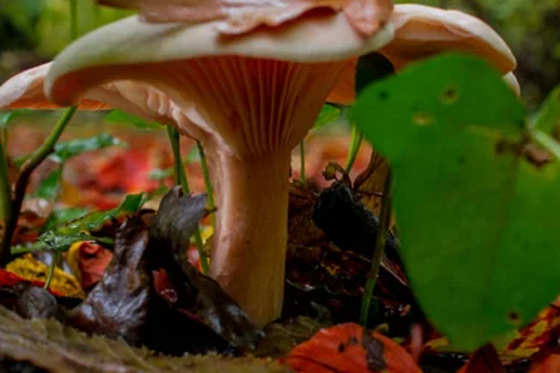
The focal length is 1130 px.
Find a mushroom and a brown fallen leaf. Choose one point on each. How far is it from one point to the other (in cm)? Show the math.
Mushroom: at (220, 116), depth ≈ 25.9 cm
Brown fallen leaf: at (144, 372), depth ≈ 22.5 cm
Offset in the image plane ≈ 5.4 cm
Depth offset = 25.9 − 22.5 = 3.4 cm
Straight-line distance = √(offset in the image plane² + depth offset²) = √(5.4² + 3.4²) = 6.4 cm
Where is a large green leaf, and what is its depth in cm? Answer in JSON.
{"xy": [498, 183], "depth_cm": 21.3}
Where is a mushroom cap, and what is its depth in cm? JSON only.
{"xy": [198, 45], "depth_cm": 21.7}
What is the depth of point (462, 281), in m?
0.21
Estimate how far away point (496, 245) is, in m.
0.21
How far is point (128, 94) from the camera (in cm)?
28.0
